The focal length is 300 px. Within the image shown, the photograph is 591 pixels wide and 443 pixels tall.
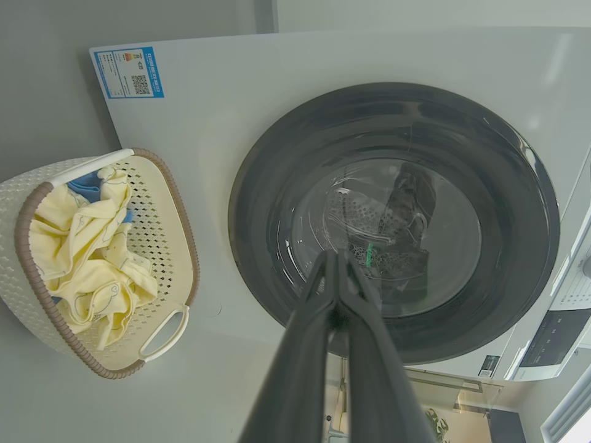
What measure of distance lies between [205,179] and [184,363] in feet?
1.70

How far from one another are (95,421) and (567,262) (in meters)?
0.80

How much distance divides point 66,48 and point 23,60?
65 millimetres

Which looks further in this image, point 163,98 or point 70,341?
point 163,98

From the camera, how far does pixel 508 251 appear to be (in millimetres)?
380

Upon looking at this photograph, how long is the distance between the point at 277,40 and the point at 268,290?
0.38 meters

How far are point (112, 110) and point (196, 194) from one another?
0.17m

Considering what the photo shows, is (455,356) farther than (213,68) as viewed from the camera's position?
Yes

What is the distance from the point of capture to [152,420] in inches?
26.75

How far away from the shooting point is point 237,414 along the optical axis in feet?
3.52

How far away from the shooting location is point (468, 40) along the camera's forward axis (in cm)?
30.1

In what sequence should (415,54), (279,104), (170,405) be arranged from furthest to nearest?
(170,405)
(279,104)
(415,54)

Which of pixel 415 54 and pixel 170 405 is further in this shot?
pixel 170 405

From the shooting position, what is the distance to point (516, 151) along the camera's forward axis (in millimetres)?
309

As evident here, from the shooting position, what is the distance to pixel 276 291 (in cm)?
53.0

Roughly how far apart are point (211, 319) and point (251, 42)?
55.4 centimetres

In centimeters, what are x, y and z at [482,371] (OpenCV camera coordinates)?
(34.5, 27.9, 52.1)

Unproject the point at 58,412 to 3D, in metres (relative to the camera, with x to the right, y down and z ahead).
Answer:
(-0.358, 0.289, 0.486)

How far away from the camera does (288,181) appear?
42.8 centimetres

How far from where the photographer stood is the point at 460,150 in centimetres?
34.0

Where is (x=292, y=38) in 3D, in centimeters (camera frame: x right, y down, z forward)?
(-0.4, -21.6, 35.3)

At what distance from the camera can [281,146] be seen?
15.57 inches

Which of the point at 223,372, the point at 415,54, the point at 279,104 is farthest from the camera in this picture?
the point at 223,372
